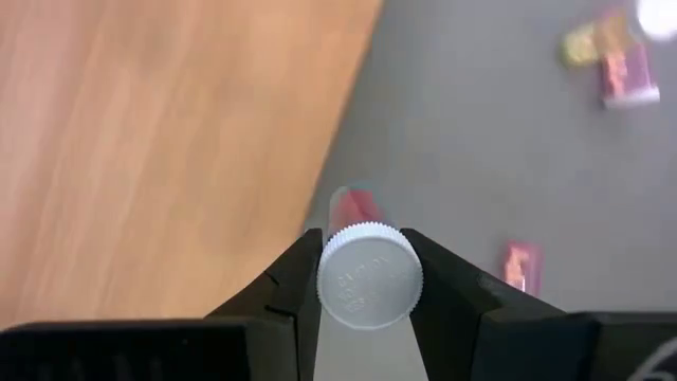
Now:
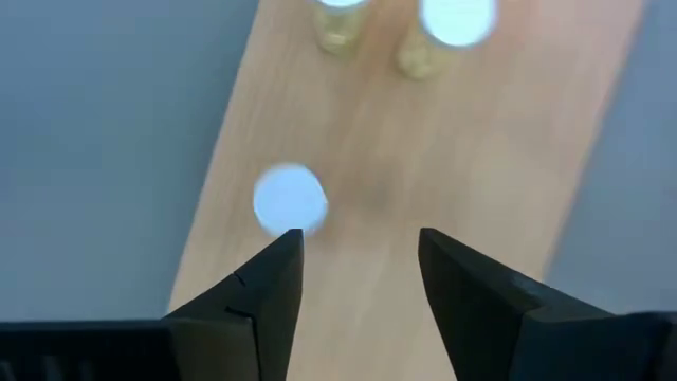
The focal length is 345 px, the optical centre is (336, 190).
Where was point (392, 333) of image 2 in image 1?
[171, 198]
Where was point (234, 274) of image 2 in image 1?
on the gripper
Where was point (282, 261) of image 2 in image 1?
on the gripper
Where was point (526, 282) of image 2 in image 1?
on the gripper
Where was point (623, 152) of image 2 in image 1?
[459, 39]
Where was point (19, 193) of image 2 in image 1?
out of view
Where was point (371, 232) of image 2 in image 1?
[146, 85]
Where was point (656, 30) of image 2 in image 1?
out of view
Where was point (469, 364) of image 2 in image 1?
on the gripper
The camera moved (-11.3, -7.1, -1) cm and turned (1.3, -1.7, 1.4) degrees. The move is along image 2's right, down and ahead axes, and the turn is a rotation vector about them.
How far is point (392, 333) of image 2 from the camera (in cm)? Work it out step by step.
In image 1: (171, 198)
Lens distortion: small
Corrected for the turn = (171, 198) rotated by (-1.3, 1.7, -1.4) degrees = (184, 210)
Parallax in x = 184 - 392 = -208 px
Pixels from centre = 184 - 336 = -152 px
Depth = (focal length · move right - pixels from centre · move ahead) / parallax = (345 · (-11.3) - (-152) · (-1)) / (-208) = (-3898.5 - 152) / (-208) = -4050.5 / (-208) = 19.5 cm
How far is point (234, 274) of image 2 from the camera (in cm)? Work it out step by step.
In image 1: it moves with the camera, so can't triangulate
Depth by eye ≈ 7.5 cm
